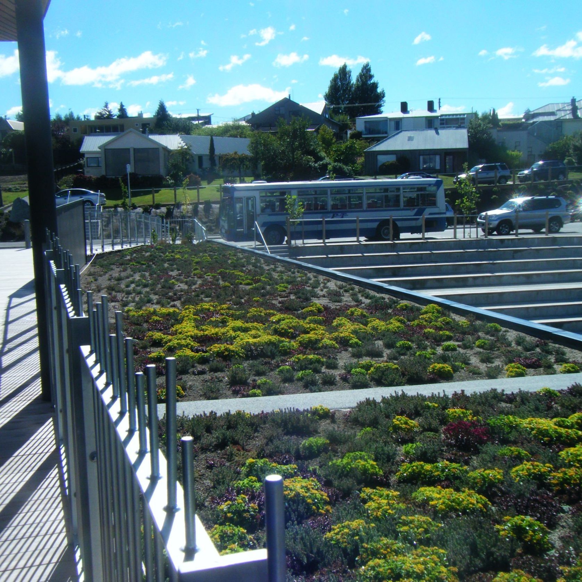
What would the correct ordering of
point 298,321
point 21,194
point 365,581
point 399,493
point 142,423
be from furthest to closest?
point 21,194, point 298,321, point 399,493, point 365,581, point 142,423

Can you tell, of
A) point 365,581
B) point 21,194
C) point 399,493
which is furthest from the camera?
point 21,194

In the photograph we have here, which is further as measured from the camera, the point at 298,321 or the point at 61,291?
the point at 298,321

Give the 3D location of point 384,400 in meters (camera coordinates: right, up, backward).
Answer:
(0.90, -1.05, -6.32)

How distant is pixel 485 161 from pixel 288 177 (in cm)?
2573

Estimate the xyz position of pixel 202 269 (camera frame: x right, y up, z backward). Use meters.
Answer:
(-2.38, 0.58, -17.62)

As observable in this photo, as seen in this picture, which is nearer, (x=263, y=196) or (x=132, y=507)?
(x=132, y=507)

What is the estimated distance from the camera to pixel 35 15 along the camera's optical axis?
5695 millimetres

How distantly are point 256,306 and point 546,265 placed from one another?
14202mm

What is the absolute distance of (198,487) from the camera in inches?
177

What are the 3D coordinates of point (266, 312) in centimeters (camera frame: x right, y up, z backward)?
(-42, -37, -1132)

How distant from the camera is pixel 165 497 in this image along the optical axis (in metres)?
1.40

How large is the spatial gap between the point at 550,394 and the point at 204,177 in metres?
68.7

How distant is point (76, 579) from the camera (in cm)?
324

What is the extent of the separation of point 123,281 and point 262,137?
166 ft

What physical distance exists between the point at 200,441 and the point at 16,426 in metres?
1.62

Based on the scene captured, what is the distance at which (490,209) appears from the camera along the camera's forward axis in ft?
170

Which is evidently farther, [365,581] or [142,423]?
[365,581]

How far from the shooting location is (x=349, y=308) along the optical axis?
1206cm

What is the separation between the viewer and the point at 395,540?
11.8 ft

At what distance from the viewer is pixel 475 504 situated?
158 inches

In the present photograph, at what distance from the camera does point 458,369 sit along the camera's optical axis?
8.02m

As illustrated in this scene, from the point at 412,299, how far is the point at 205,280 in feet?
16.9
